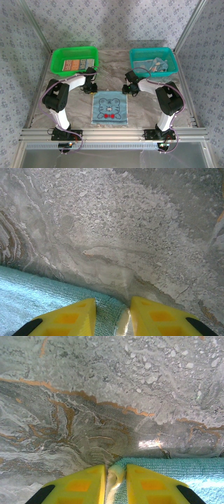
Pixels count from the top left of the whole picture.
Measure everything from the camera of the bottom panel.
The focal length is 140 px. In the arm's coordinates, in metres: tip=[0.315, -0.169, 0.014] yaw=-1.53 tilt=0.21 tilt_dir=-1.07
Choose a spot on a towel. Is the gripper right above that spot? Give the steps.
Towel: pixel (175, 470)
Going straight down, the gripper lands at: (115, 471)
Error right in the image ≈ 0.040 m
Error up in the image ≈ 0.000 m
Image right, in the arm's axes = (cos(yaw), sin(yaw)) = (cos(-1.53), sin(-1.53)) = (0.041, -0.999)
Image up, in the arm's axes = (-sin(yaw), cos(yaw)) = (0.999, 0.041)
Move = error right * image right + error up * image up = 0.040 * (0.041, -0.999) + 0.000 * (0.999, 0.041) = (0.002, -0.040) m
New position = tip + move = (0.315, -0.169) + (0.002, -0.040) = (0.317, -0.209) m
Length of the move = sqrt(0.002^2 + (-0.040)^2) = 0.040 m
Lined up (within 0.02 m)? 0.040 >= 0.02, so no
